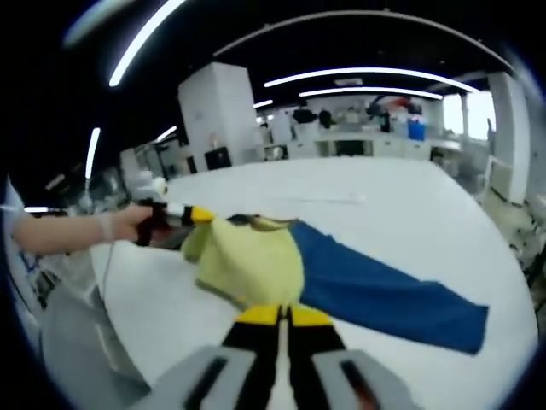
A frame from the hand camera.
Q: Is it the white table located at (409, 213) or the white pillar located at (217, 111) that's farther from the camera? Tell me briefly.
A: It's the white pillar.
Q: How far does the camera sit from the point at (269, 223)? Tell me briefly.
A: That's 43.0 cm.
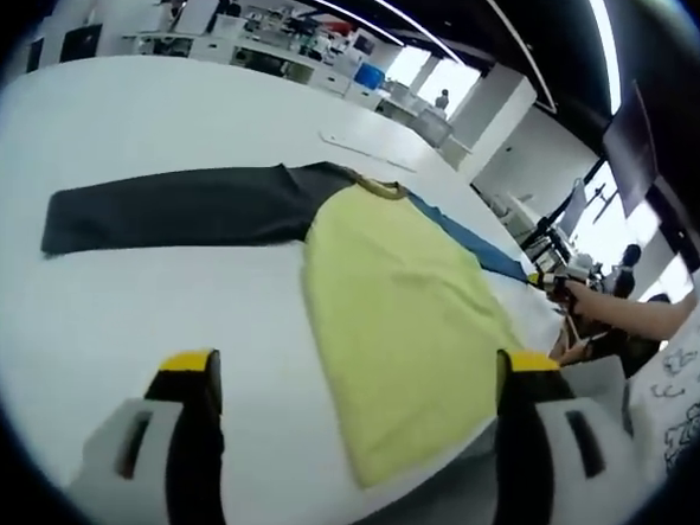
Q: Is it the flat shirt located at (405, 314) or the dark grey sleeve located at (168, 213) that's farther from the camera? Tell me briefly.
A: It's the flat shirt.
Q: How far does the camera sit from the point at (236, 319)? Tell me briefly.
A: That's 17.9 cm.
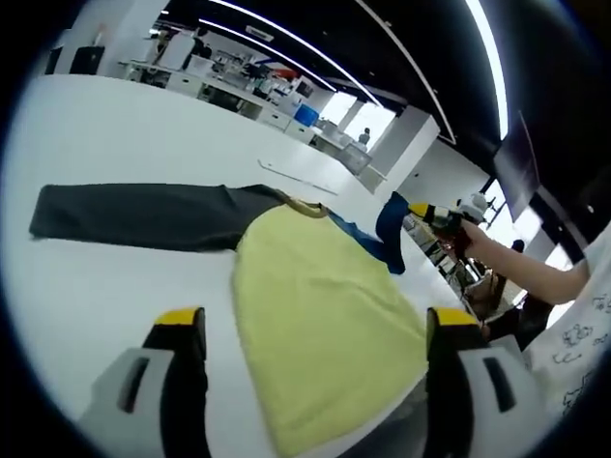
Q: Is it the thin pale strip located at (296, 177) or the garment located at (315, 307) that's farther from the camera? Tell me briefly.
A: It's the thin pale strip.
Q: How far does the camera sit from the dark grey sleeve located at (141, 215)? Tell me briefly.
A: That's 19.2 cm.
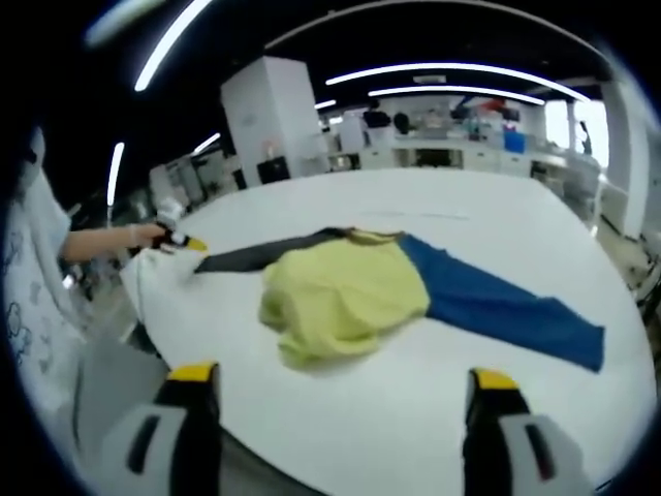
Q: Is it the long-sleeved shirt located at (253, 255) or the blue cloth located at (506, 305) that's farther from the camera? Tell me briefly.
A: It's the long-sleeved shirt.
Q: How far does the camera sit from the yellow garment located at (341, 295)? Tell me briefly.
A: That's 27.5 cm.
